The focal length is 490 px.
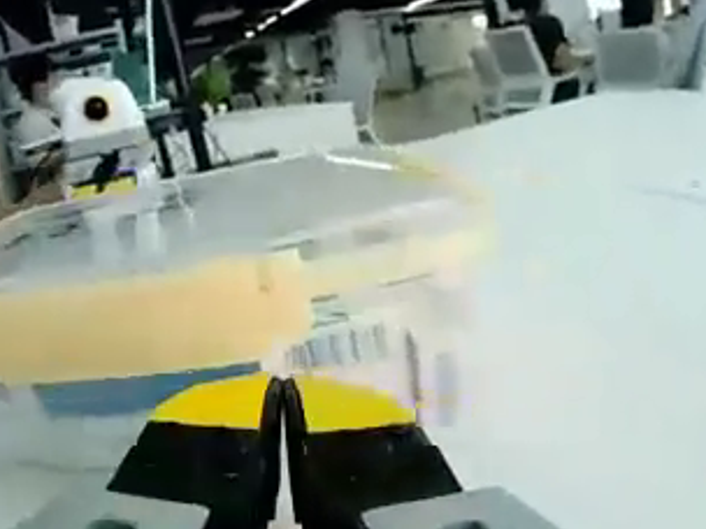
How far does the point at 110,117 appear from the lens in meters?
0.355

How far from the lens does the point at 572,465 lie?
0.148 meters

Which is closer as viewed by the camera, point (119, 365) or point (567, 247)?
point (119, 365)

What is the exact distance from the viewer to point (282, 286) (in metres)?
0.140

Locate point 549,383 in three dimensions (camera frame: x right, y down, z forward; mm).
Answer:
(82, 53, 192)

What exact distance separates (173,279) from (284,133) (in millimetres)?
2027

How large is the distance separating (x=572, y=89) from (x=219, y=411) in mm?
2994

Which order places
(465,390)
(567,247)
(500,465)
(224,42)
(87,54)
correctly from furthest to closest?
1. (224,42)
2. (87,54)
3. (567,247)
4. (465,390)
5. (500,465)

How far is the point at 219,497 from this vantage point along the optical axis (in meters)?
0.073

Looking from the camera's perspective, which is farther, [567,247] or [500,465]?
[567,247]

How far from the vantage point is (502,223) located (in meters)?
0.375

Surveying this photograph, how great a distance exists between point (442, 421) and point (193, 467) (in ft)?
0.413

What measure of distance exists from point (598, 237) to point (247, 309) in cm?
26.3

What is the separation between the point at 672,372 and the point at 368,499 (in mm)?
162

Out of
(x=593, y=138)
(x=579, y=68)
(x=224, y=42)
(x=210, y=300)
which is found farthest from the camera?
(x=224, y=42)

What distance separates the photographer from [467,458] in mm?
165

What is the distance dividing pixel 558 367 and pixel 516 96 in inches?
117.93

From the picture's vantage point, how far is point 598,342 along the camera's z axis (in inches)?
8.19

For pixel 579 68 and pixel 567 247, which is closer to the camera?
pixel 567 247

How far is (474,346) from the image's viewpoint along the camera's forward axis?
0.230 m

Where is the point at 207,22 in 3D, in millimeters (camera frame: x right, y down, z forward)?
(-1432, -2418, 4356)

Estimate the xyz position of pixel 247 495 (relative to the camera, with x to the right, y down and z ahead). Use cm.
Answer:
(-1.6, 3.9, 7.4)

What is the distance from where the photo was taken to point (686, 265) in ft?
0.795
